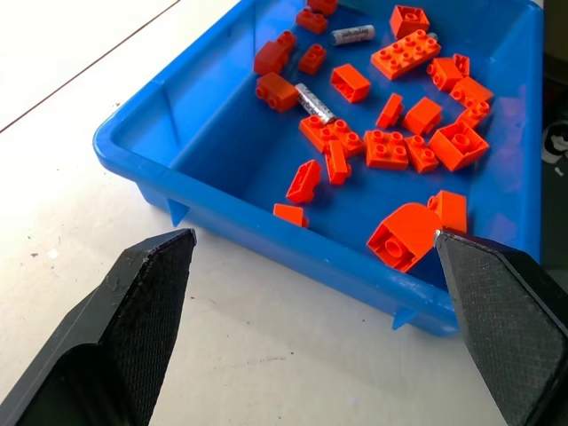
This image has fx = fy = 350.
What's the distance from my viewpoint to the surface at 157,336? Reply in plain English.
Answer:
The camera depth at the surface at 157,336 is 7.4 cm.
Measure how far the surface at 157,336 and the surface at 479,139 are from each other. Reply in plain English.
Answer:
Going straight from the surface at 157,336 to the surface at 479,139 covers 26.8 cm.
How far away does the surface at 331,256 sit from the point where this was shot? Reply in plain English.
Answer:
Looking through the camera, the surface at 331,256 is about 16.0 cm away.
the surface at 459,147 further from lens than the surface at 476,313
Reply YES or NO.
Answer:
YES
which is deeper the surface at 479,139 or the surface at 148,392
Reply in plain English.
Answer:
For the surface at 479,139 versus the surface at 148,392, the deeper object is the surface at 479,139.
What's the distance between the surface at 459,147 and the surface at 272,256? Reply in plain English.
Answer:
In the real scene, the surface at 459,147 and the surface at 272,256 are separated by 16.3 cm, point to point.
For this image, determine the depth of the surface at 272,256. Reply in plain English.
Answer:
The distance from the camera to the surface at 272,256 is 20.9 cm.
